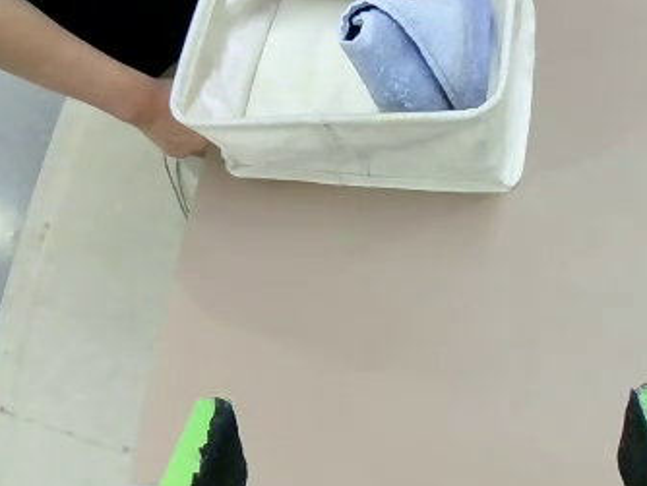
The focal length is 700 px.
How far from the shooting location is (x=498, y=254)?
0.58 meters

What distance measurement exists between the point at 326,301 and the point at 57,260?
4.527ft

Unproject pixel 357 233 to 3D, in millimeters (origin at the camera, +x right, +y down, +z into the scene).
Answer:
(30, -9, 621)

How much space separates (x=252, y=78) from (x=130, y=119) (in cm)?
16.3

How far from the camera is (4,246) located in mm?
1890

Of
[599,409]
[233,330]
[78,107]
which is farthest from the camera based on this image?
[78,107]

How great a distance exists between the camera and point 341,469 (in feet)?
1.85

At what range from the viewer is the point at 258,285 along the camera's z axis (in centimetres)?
63.3

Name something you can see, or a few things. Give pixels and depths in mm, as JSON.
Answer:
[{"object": "periwinkle-blue folded towel", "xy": [423, 43], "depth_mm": 491}]

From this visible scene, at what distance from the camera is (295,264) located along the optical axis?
2.063 ft

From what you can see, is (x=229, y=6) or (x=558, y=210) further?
(x=229, y=6)

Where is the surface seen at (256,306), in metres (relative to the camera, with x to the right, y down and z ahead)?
(-0.061, 0.057, 0.628)

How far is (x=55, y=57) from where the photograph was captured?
66.2 cm

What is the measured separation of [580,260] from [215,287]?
326 millimetres

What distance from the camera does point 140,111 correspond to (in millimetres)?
751

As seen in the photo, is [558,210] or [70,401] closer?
[558,210]

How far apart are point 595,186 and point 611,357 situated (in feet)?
0.49

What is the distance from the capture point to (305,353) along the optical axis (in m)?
0.60
